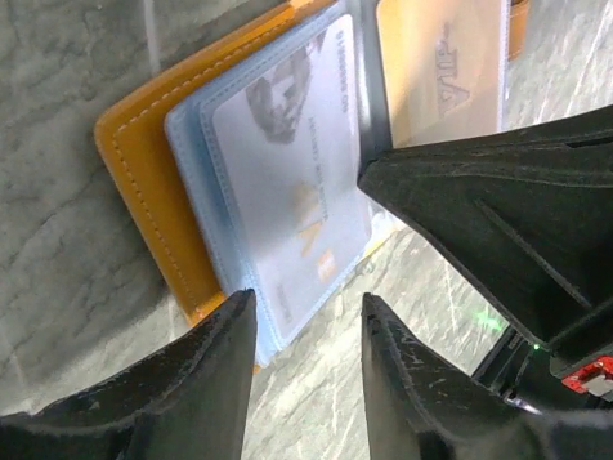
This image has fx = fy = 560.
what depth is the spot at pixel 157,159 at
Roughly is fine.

13 cm

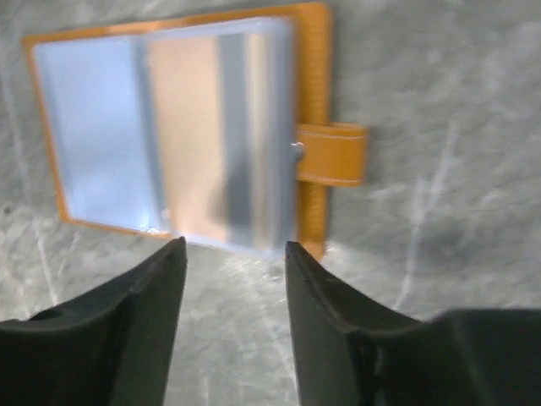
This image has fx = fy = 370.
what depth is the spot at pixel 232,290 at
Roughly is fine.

19 cm

